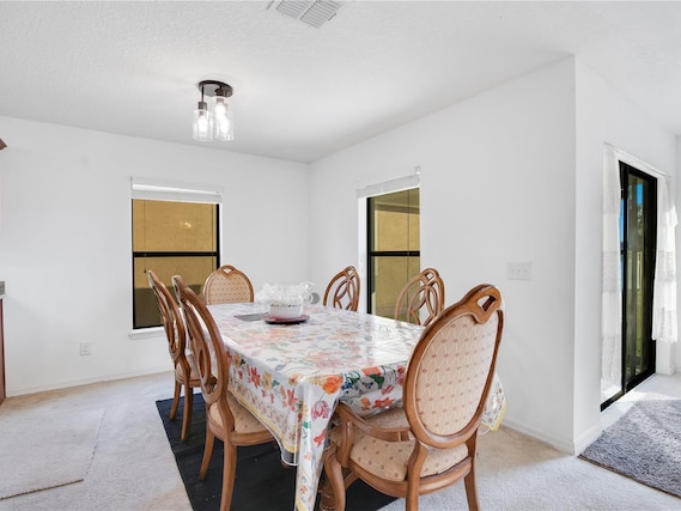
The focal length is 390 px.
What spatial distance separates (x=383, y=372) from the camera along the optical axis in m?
1.43

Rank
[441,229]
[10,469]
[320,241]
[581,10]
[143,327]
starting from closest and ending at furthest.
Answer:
1. [581,10]
2. [10,469]
3. [441,229]
4. [143,327]
5. [320,241]

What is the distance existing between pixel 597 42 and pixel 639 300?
8.00 ft

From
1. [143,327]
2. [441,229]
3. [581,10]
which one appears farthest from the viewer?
[143,327]

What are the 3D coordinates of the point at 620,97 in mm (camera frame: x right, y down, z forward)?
(1973, -1113, 2657)

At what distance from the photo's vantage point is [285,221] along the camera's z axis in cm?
476

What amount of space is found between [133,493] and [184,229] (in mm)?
2772

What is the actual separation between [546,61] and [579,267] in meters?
1.24

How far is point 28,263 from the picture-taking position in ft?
11.2

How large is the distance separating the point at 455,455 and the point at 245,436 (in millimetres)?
838

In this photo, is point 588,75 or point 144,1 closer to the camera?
point 144,1

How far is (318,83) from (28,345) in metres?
3.23

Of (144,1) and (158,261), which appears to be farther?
(158,261)

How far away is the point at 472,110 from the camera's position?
279 centimetres

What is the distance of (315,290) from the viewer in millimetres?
4834

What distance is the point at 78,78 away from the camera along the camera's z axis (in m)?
2.57

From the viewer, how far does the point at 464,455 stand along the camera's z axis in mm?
1417

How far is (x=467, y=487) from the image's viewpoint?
1.49 meters

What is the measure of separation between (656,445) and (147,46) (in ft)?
12.2

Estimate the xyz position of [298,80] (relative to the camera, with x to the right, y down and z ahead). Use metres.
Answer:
(-0.27, -1.15, 2.58)

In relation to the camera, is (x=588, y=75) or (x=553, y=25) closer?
(x=553, y=25)

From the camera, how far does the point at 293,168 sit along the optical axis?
483 centimetres

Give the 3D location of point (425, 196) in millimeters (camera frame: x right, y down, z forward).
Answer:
(710, -489, 3209)
